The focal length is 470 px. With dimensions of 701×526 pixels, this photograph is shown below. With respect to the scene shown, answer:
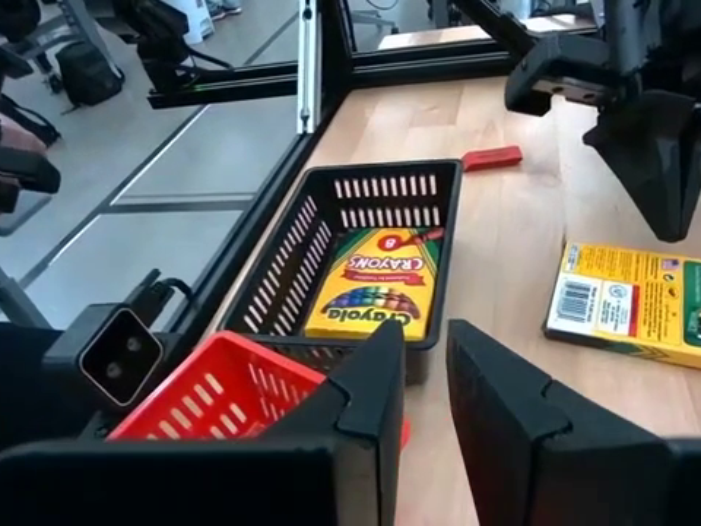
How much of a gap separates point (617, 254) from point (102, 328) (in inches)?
11.69

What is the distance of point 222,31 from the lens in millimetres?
4127

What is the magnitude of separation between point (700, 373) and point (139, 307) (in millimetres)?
310

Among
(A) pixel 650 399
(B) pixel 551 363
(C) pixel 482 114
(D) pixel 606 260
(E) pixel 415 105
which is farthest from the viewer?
(E) pixel 415 105

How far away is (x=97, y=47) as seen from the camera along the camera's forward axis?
3.46m

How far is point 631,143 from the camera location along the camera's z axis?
26.4 centimetres

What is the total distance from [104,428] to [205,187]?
2.14 metres

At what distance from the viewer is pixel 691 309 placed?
0.773 ft

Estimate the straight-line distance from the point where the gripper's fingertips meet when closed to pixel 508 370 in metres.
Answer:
0.03

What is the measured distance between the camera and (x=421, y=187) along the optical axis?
32.4 centimetres

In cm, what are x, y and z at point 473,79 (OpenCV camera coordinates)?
(14.0, -20.8, 52.6)

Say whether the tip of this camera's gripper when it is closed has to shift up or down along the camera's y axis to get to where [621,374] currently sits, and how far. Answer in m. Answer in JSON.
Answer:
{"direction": "down", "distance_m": 0.039}

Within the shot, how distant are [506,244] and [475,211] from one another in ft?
0.15

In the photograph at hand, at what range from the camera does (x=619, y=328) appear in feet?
0.79

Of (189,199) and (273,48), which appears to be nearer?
(189,199)

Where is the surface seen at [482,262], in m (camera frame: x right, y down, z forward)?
(0.089, -0.001, 0.311)

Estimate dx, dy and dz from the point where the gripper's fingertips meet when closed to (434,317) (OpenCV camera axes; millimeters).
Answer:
(23, 9, 123)

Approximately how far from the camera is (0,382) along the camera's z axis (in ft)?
1.89

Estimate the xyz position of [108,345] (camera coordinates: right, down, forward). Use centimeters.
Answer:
(-13.0, 4.4, 26.4)

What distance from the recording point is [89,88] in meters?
3.43

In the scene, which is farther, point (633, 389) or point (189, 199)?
point (189, 199)

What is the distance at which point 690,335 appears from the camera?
0.23m

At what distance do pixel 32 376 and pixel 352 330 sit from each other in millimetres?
492

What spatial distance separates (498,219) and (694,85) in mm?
141

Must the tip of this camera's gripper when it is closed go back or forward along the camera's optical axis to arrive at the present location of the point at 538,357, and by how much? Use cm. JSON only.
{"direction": "forward", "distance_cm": 14.0}

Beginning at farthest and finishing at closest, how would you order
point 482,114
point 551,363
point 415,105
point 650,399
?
1. point 415,105
2. point 482,114
3. point 551,363
4. point 650,399
